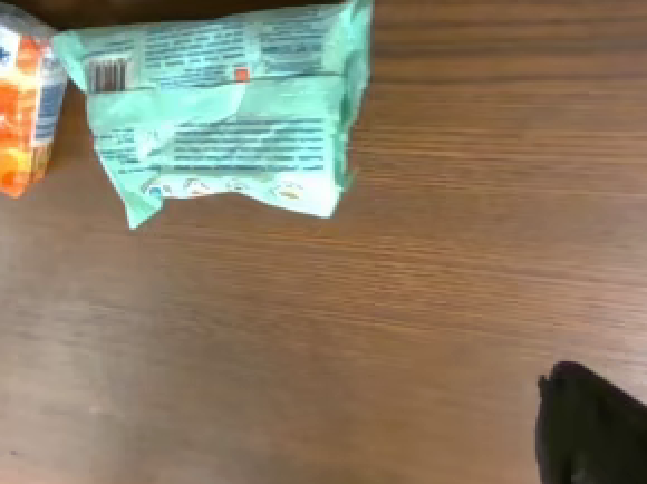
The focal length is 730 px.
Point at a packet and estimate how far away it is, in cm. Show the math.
Position in the image: (224, 97)
Opposite edges: (214, 20), (238, 192)
Apparent size = √((238 - 214)² + (192 - 20)²) = 174 px
Physical size ≈ 6.0 cm
Distance = focal length × physical size / apparent size = 730 × 6.0 / 174 = 25.2 cm
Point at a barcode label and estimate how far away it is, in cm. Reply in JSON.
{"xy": [105, 70], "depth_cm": 26.7}
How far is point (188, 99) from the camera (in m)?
0.255
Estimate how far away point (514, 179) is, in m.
0.257
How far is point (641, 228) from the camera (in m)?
0.246
